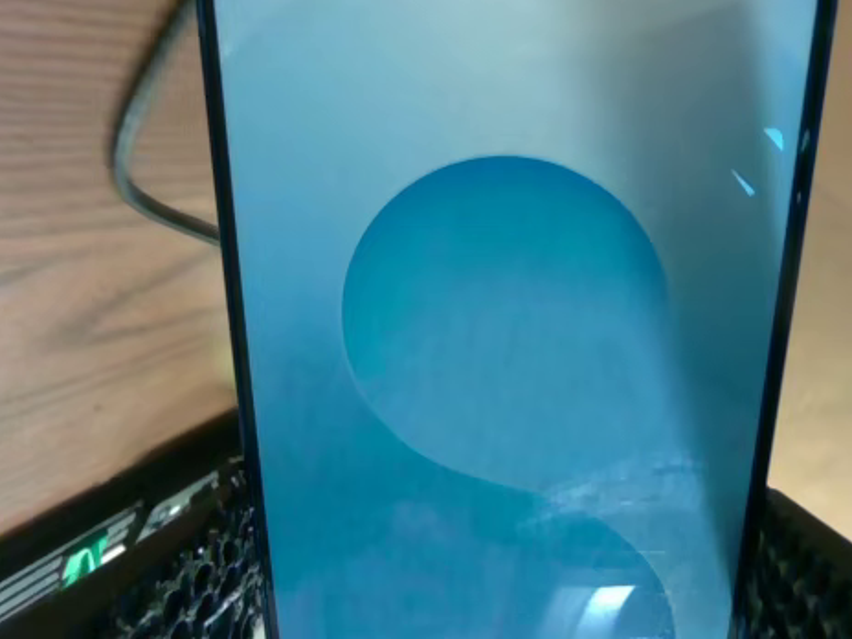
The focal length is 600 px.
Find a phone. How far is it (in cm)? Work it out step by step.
Pixel: (513, 145)
Opposite edges: (230, 308), (790, 308)
Apparent size = 790 - 230 = 560 px
Physical size ≈ 7.5 cm
Depth = focal length * physical size / apparent size = 600 * 7.5 / 560 = 8.0 cm
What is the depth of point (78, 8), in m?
0.146
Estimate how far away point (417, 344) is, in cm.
8.2
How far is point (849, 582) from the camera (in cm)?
6.5
